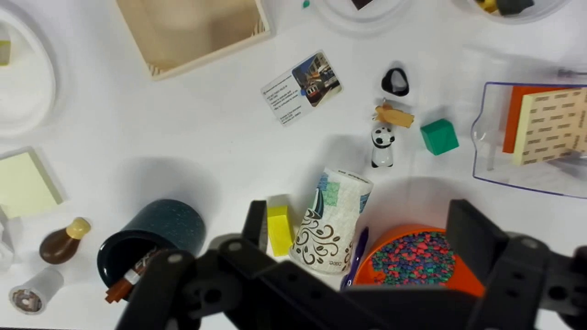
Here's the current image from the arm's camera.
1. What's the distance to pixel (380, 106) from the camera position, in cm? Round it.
39 centimeters
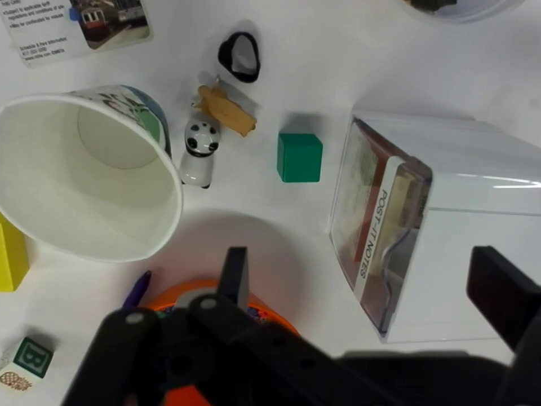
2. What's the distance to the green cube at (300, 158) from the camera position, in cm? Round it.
31 centimeters
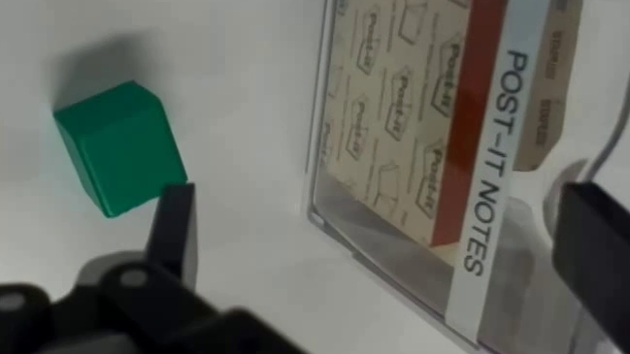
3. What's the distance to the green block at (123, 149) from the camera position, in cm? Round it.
22 centimeters
